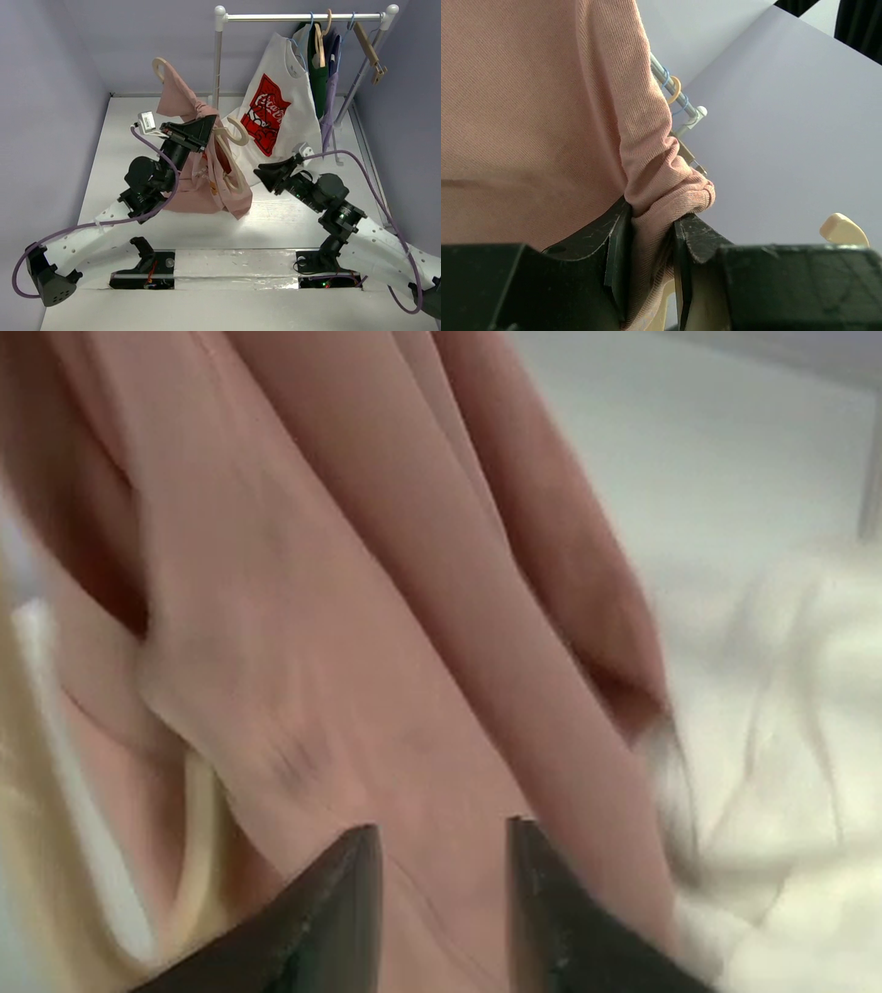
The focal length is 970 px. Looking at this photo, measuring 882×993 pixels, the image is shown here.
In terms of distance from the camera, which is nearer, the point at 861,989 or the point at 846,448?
the point at 861,989

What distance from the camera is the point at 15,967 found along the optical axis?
1.657 ft

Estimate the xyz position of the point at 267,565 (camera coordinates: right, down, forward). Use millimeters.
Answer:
(-33, -18, 189)

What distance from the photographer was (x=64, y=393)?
0.179 metres

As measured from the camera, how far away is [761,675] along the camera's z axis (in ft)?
1.549

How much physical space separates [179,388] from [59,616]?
5.1cm

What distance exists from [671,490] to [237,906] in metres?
0.519

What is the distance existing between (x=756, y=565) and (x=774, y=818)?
0.217 meters

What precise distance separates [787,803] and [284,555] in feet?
0.957

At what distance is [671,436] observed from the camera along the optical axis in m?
0.700

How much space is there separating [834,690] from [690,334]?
45.0cm

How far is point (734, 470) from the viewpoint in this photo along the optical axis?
0.651m

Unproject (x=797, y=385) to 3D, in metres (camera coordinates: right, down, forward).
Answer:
(0.261, -0.202, 0.705)

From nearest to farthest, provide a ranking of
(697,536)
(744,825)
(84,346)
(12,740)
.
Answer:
(12,740), (84,346), (744,825), (697,536)

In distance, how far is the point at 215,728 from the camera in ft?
0.619

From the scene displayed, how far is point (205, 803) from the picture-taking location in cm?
19.9

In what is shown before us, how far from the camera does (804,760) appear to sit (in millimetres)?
417

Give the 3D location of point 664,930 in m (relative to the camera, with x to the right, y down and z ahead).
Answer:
(0.087, 0.106, 0.369)

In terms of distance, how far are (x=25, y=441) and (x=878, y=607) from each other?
417 mm

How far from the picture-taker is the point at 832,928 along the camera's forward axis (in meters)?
0.388

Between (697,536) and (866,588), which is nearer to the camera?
(866,588)

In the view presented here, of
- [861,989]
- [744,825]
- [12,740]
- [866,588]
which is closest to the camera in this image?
[12,740]
